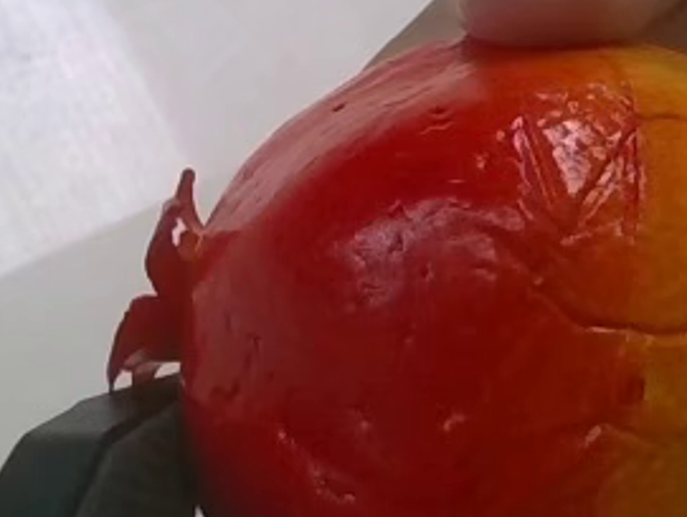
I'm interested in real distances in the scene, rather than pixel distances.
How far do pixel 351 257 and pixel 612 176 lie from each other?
22 millimetres

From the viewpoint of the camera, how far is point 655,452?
3.09 inches

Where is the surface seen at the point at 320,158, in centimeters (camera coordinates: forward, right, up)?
(9.0, -0.2, 0.9)

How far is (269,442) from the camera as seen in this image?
3.42 inches

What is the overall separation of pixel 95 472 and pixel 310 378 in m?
0.019

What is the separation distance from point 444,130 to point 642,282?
0.068 feet

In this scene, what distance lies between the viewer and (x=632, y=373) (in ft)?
0.256

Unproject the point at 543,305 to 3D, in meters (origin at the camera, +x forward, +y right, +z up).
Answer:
(0.079, 0.016, -0.004)

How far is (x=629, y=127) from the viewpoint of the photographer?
0.270 feet

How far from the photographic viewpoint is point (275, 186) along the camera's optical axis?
9.2cm

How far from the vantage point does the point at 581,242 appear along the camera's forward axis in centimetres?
7.9

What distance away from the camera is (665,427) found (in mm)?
78

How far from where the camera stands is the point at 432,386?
0.081 m

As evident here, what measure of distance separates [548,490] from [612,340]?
13 millimetres

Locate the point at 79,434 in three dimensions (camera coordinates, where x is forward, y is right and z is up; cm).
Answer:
(8.2, -2.1, -1.4)

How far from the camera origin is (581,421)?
0.079m
